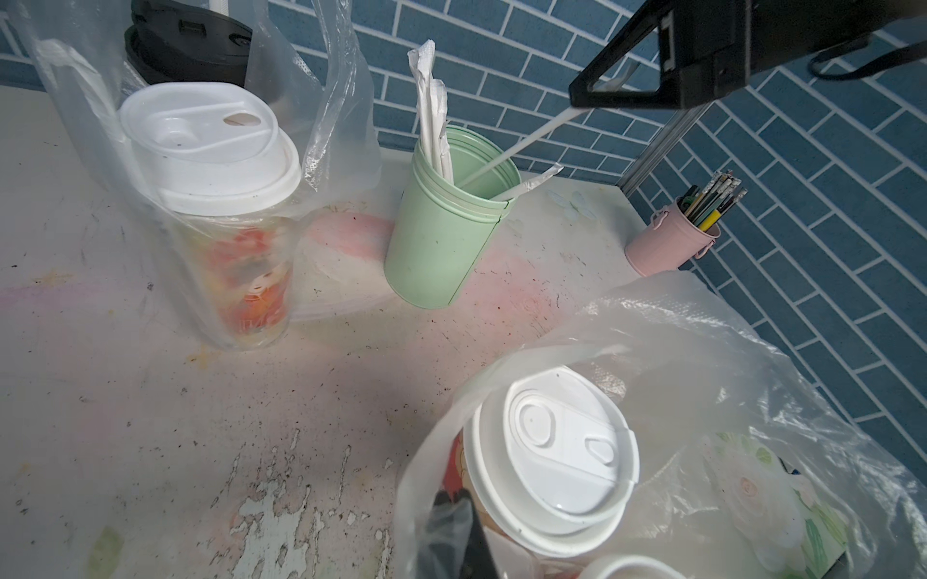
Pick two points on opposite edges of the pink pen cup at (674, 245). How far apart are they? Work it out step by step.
Physical span ≈ 8.9 cm
Edge pixels: (650, 223), (688, 258)
Apparent span = √((688 - 650)² + (258 - 223)²) = 52 px
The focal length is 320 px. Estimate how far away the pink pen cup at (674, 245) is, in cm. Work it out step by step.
Distance from the camera = focal length × physical span / apparent span = 320 × 8.9 / 52 = 54.8 cm
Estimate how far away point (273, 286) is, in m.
0.242
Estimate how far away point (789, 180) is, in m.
0.592
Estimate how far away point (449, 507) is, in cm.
8.3
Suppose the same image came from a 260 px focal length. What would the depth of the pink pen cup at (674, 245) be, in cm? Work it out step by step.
Distance from the camera = focal length × physical span / apparent span = 260 × 8.9 / 52 = 44.5 cm
